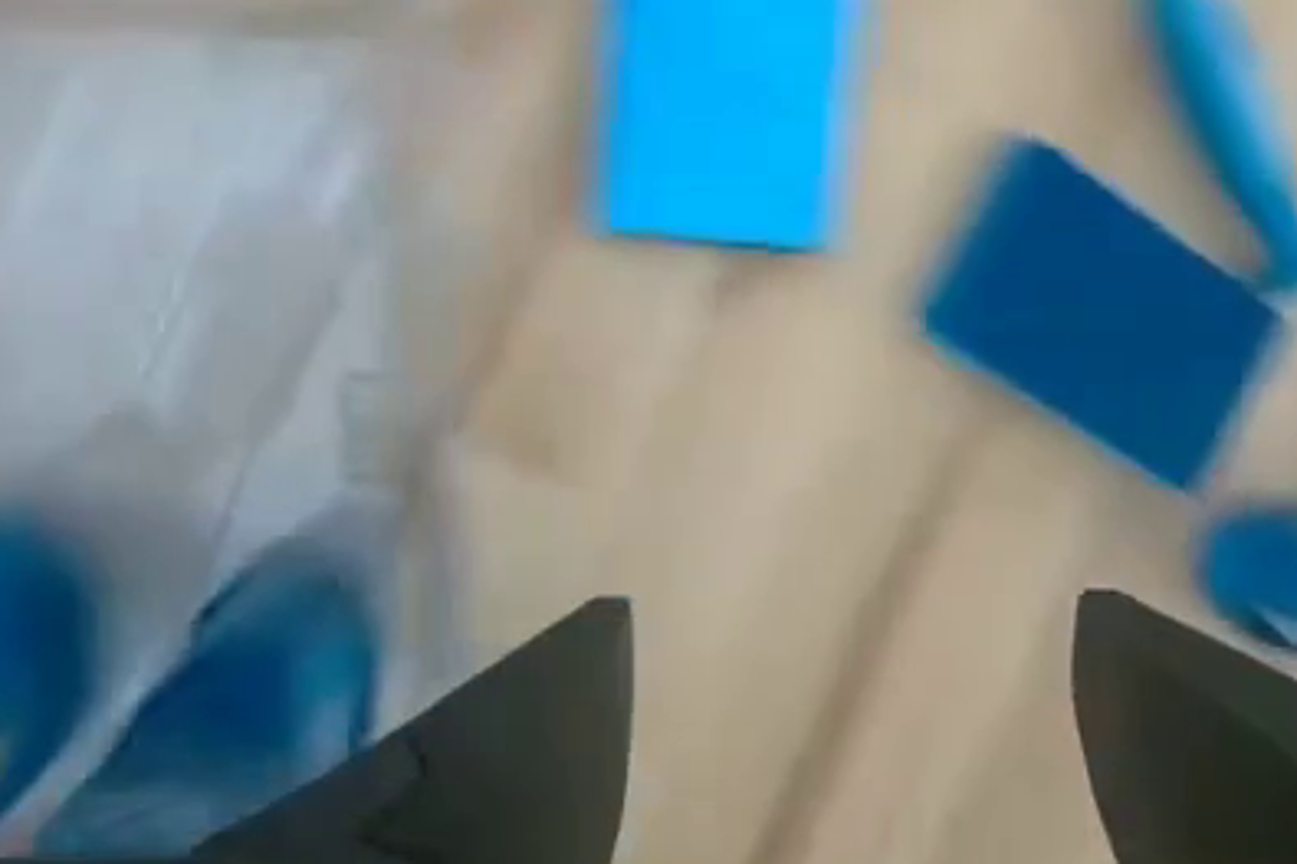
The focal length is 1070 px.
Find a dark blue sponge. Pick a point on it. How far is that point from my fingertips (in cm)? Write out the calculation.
Where the fingertips would meet: at (862, 637), depth ≈ 10.9 cm
Dark blue sponge: at (1085, 307), depth ≈ 31.3 cm
Ahead = object depth - fingertip depth = 31.3 - 10.9 = 20.4 cm
Right of the fingertips ≈ 8.6 cm
Down from the fingertips ≈ -6.2 cm
Total distance = √(ahead² + right² + down²) = √(20.4² + 8.6² + (-6.2)²) = 23.0 cm
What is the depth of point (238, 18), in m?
0.263
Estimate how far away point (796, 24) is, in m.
0.281
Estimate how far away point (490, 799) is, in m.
0.064
